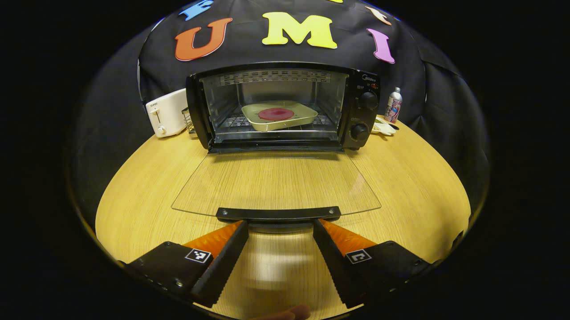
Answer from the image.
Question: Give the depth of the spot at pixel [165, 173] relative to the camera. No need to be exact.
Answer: In this image, the depth of the spot at pixel [165, 173] is roughly 9 in.

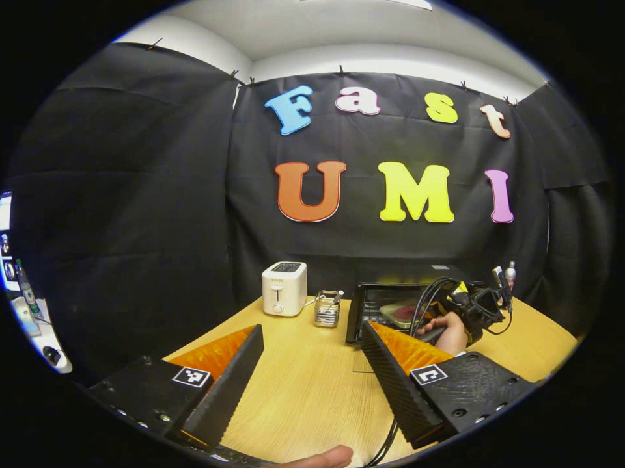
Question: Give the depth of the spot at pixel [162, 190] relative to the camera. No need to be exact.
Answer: In this image, the depth of the spot at pixel [162, 190] is roughly 24 in.

